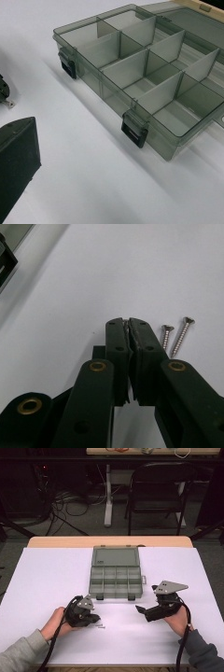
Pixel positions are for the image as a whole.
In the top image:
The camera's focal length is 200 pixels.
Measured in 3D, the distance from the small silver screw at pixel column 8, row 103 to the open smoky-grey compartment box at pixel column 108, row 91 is 11 centimetres.
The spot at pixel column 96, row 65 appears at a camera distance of 25 centimetres.
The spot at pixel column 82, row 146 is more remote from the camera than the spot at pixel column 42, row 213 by 4 centimetres.
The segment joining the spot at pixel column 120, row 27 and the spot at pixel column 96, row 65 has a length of 8 centimetres.
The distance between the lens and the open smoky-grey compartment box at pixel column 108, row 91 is 20 centimetres.
